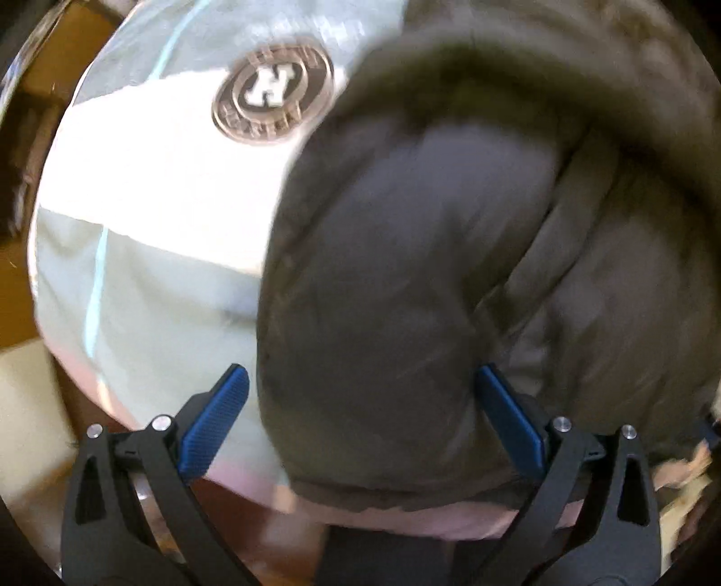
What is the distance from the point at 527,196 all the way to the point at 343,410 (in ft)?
0.421

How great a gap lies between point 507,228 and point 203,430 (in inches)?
5.39

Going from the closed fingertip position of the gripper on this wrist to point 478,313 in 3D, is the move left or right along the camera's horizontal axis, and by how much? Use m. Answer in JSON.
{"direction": "right", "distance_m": 0.053}

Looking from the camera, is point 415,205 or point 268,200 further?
point 268,200

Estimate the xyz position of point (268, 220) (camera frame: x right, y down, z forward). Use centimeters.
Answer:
(-4.9, -3.8, 14.1)

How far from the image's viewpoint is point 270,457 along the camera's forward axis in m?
0.166

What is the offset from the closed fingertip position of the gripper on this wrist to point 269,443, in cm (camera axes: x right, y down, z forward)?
(-6.2, 7.1, 3.4)

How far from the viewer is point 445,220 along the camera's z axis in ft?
0.349

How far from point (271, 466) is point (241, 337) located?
103mm

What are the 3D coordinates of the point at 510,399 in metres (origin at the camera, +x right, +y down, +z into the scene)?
(0.054, 0.039, 0.083)

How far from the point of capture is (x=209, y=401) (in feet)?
0.265

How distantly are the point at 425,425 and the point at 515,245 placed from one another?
0.300 feet

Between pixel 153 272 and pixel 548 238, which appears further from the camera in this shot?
pixel 153 272

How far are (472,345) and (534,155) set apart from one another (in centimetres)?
9.3

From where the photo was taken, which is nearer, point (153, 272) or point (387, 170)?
point (387, 170)

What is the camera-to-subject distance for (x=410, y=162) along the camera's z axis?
0.104 metres

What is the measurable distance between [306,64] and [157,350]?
21.8 cm

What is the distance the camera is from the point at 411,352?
11.6 centimetres

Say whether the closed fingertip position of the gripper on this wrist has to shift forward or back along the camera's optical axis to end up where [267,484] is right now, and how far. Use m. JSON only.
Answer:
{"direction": "forward", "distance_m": 0.042}

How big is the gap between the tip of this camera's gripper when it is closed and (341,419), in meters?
0.029

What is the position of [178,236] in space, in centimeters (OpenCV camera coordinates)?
(-11.5, -3.4, 14.6)

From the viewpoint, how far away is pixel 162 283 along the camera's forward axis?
0.497ft

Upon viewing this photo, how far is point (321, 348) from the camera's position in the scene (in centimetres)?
12.0

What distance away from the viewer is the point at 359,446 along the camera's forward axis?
0.399ft

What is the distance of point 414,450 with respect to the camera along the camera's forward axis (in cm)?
11.7
